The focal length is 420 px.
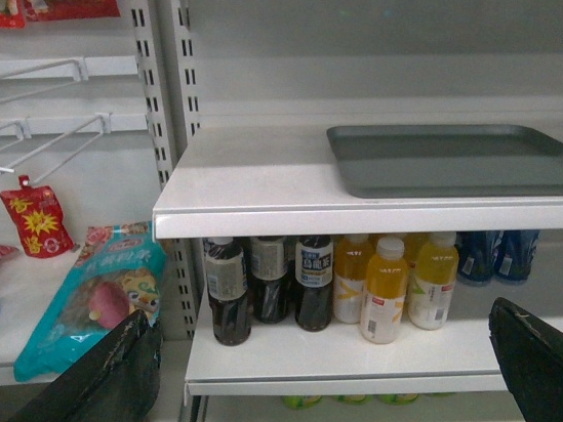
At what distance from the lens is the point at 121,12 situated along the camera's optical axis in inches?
27.82

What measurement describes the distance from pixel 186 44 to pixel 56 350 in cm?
54.0

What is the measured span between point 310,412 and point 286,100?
2.114ft

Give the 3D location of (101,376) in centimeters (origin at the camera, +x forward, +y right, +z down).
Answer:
(7.4, -3.3, 3.0)

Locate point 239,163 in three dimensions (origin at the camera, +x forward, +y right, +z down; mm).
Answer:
(627, -64, -73)

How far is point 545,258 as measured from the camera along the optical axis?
903mm

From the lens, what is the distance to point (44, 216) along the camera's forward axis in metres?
0.819

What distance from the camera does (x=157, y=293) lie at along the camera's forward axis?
0.690m

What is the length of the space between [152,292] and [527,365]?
66.7 centimetres

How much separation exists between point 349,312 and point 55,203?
61.0 centimetres

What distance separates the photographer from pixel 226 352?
26.84 inches

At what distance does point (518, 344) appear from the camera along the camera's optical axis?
89 millimetres

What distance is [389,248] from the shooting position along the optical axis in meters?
0.622

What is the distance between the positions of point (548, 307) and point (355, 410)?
432 mm

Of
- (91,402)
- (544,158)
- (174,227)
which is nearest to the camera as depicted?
(91,402)

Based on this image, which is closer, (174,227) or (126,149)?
(174,227)

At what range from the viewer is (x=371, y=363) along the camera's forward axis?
657mm

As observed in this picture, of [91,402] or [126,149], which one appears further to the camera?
[126,149]

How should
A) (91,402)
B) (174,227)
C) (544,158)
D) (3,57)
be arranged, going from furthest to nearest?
(3,57)
(544,158)
(174,227)
(91,402)

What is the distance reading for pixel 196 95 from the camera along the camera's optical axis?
2.546 ft

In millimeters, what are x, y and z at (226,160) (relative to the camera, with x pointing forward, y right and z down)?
(642, -86, -79)

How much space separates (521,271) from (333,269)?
1.316 ft

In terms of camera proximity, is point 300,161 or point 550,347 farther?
point 300,161
